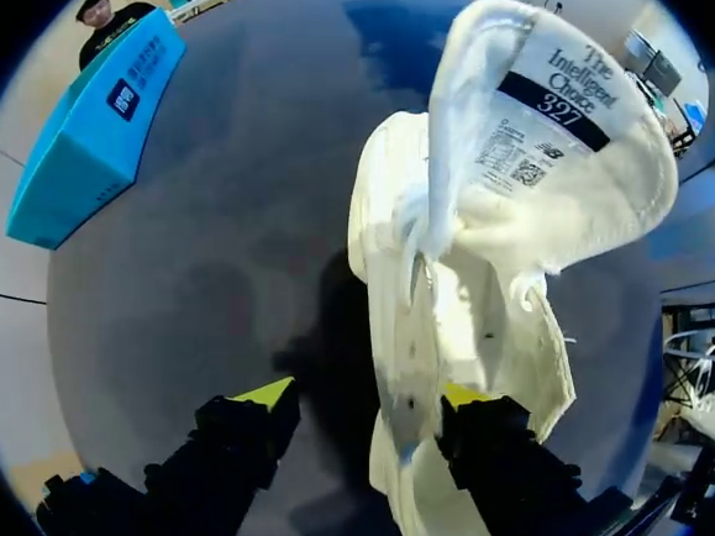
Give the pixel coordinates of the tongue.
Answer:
(552,115)

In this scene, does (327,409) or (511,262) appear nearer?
(511,262)

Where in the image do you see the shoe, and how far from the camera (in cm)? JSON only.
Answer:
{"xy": [466, 350], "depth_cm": 15.2}

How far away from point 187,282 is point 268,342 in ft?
0.311

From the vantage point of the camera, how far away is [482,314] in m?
0.154

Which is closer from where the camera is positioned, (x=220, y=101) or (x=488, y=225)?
(x=488, y=225)

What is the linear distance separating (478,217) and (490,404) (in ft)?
0.233

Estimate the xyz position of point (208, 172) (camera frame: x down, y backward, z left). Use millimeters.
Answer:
(-96, -215, 147)

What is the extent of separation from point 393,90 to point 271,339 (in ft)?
0.857

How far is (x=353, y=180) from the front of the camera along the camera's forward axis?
0.204 m

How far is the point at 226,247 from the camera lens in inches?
7.79

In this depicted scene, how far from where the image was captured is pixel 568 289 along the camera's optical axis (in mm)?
177

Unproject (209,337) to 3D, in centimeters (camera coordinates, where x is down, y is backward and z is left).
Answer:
(5.5, -18.3, 12.2)

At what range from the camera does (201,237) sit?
20.1cm

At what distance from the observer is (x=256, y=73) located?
24.5cm

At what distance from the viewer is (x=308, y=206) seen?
0.201 m

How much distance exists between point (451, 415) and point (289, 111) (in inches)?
10.87

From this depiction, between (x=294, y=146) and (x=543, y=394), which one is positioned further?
(x=294, y=146)

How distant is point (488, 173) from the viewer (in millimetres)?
77
